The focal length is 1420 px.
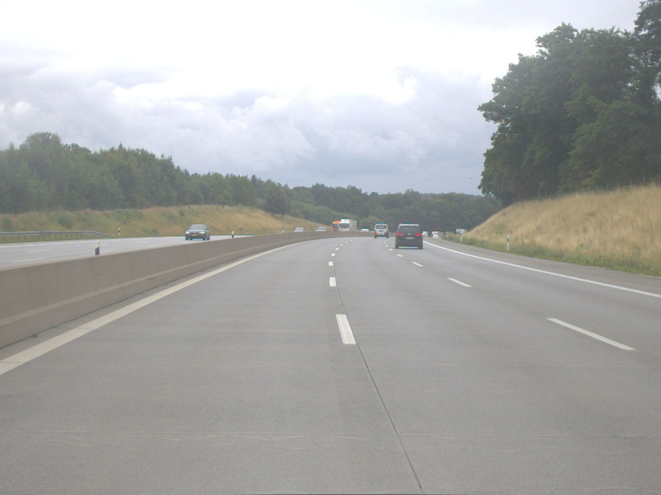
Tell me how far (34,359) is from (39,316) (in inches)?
121

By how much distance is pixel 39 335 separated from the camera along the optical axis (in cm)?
1834

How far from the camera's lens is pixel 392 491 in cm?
814

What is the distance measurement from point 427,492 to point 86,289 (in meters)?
15.4

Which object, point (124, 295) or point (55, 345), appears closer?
point (55, 345)

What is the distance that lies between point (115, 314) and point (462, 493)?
1519 cm

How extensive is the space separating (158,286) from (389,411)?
20.2m

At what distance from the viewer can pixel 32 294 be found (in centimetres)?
1870

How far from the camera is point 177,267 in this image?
36245mm

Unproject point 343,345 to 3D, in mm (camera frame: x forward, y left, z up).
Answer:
(17731, -159, -1226)

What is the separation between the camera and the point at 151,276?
31025 mm

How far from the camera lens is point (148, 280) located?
3023 centimetres

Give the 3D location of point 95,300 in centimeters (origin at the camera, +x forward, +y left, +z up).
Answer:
(2311, 382, -85)

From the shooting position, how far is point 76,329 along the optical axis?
64.5 feet

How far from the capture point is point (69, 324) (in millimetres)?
20677

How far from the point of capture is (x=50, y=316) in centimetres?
1935

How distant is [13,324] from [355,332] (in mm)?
4889

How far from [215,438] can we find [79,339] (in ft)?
27.6

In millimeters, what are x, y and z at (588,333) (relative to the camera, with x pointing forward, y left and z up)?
(20109, -3671, -1216)
